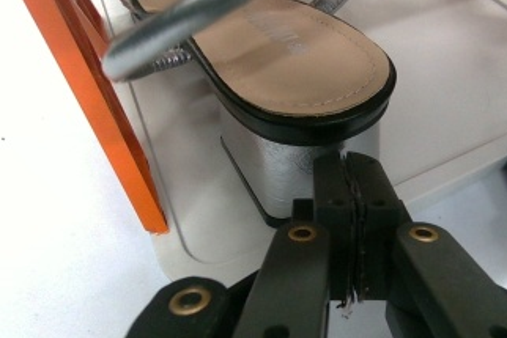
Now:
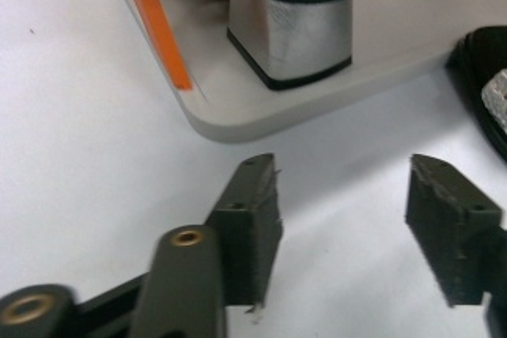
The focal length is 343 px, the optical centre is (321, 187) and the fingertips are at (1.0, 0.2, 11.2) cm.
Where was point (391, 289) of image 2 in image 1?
out of view
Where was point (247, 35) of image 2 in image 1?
[242, 160]
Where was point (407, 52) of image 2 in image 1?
[452, 158]
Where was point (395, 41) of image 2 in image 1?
[437, 140]
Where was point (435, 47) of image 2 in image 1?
[491, 149]
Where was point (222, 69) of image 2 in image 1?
[212, 194]
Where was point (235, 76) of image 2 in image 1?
[227, 202]
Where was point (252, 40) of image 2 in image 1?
[247, 165]
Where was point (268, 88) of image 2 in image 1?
[266, 224]
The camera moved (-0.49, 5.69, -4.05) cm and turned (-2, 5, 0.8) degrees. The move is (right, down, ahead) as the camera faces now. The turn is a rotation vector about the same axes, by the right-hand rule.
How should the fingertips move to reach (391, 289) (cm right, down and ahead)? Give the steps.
In image 1: out of view, so can't triangulate
Estimated depth ≈ 13.1 cm
Right of the camera = (x - centre x) * depth / focal length = (391 - 321) * 13.1 / 343 = 2.7 cm
Down from the camera = (y - centre y) * depth / focal length = (289 - 187) * 13.1 / 343 = 3.9 cm
Offset = (right, down, depth) - fingertips = (2.7, 3.9, 13.1) - (1.0, 0.2, 11.2) = (1.7, 3.7, 1.9) cm
Would closing now pinch that exact spot? no
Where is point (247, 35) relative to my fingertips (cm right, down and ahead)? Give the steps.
In image 1: (242, 160)
Lens distortion: small
Corrected for the turn = (242, 160) rotated by (2, -5, -0.8) degrees = (209, 148)
Parallax in y = 148 - 35 = 113 px
Pixels from centre = 148 - 187 = -39 px
Depth = (focal length * move down - pixels from centre * move ahead) / parallax = (343 * 5.69 - (-39) * (-4.05)) / 113 = (1951.67 - 157.95) / 113 = 1793.72 / 113 = 15.9 cm
Right of the camera = (x - centre x) * depth / focal length = (247 - 321) * 15.9 / 343 = -3.4 cm
Down from the camera = (y - centre y) * depth / focal length = (35 - 187) * 15.9 / 343 = -7.0 cm
Offset = (right, down, depth) - fingertips = (-3.4, -7.0, 15.9) - (1.0, 0.2, 11.2) = (-4.4, -7.2, 4.7) cm
Would closing now pinch that exact spot? no
